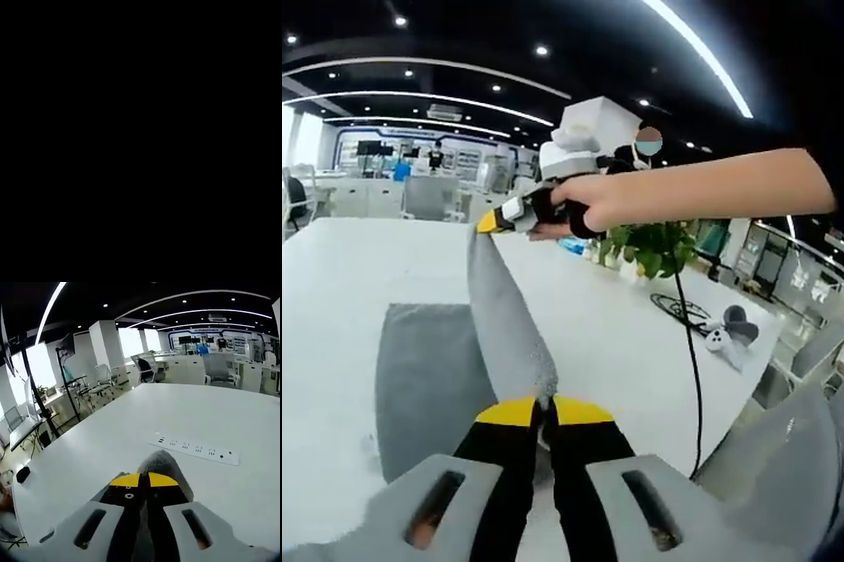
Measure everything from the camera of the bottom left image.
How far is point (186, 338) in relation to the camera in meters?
4.29

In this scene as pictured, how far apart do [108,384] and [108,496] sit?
3184 millimetres

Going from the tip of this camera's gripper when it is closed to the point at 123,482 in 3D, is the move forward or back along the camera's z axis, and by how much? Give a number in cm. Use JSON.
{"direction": "back", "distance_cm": 3.7}

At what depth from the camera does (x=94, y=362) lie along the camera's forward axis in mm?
4340

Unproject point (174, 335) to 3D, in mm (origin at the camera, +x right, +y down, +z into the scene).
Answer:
(1841, -4654, 5281)

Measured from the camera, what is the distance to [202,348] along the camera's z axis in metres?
2.45

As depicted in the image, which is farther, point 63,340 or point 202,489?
point 63,340

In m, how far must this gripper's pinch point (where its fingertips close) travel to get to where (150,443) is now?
0.27

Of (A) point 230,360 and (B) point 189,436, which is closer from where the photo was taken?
(B) point 189,436

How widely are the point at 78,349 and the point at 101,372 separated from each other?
2.08 metres

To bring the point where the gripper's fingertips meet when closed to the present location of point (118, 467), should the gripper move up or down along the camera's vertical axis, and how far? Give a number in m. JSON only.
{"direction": "down", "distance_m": 0.082}

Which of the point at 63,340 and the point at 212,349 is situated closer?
the point at 63,340

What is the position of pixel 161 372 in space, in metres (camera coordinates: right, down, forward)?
(0.488, -1.111, 2.572)

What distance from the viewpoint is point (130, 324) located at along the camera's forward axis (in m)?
4.54

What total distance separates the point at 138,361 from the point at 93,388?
1.43 meters

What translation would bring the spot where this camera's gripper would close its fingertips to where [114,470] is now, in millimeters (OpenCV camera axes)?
(-84, 88, 201)

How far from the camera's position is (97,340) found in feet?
11.40

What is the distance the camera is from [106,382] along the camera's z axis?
2987mm

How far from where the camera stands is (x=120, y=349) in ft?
13.24

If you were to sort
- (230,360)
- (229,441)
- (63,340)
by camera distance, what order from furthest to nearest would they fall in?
(230,360) → (63,340) → (229,441)

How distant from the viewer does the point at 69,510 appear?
22.4 centimetres

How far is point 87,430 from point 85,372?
176.33 inches

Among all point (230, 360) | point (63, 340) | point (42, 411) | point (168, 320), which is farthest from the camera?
point (168, 320)

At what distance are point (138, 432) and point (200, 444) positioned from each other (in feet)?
0.75

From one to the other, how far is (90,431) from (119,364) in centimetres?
416.6

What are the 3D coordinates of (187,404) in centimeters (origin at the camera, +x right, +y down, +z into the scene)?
(23.3, -8.7, 57.2)

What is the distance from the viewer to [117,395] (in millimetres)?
3405
